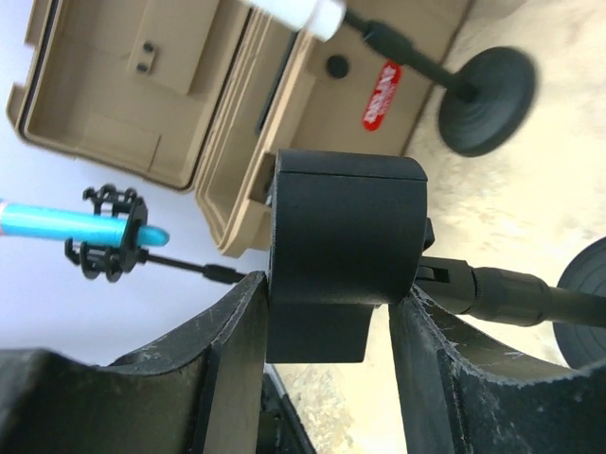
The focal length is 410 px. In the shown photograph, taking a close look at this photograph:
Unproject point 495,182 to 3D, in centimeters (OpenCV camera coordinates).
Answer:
(17.6, -4.1, 36.1)

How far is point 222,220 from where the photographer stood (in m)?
0.504

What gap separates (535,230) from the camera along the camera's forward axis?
31.3cm

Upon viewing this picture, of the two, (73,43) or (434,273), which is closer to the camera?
(434,273)

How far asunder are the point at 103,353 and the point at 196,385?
2.639 ft

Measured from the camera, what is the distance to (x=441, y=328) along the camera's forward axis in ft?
0.292

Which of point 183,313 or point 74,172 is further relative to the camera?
point 183,313

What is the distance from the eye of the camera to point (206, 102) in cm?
62.8

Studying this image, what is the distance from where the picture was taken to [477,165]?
15.16 inches

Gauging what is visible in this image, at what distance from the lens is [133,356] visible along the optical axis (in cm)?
8.0

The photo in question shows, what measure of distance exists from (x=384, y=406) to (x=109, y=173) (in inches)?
21.32

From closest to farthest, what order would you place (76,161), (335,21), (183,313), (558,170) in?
(335,21) → (558,170) → (76,161) → (183,313)

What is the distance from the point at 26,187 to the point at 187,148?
244 millimetres

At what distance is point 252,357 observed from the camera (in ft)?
0.359

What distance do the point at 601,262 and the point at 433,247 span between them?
0.168 metres

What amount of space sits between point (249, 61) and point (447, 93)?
11.41 inches

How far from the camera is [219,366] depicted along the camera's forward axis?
8.1 cm

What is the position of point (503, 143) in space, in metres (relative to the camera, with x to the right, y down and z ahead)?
(0.184, -0.077, 0.364)

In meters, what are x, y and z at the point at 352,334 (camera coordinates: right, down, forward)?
(0.017, 0.036, 0.137)

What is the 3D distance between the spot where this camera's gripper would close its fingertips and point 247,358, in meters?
0.049

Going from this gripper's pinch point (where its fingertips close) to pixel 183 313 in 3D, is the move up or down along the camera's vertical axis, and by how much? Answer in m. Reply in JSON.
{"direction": "down", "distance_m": 0.136}

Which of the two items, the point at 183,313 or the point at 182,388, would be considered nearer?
the point at 182,388

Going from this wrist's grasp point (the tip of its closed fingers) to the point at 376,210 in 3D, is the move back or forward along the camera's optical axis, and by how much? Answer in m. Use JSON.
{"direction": "back", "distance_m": 0.049}

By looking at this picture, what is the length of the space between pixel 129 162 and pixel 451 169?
45.9 cm

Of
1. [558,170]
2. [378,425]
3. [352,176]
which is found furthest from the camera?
[378,425]

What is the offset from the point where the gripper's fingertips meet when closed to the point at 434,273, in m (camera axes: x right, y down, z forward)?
(0.044, -0.009, 0.019)

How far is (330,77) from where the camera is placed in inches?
16.15
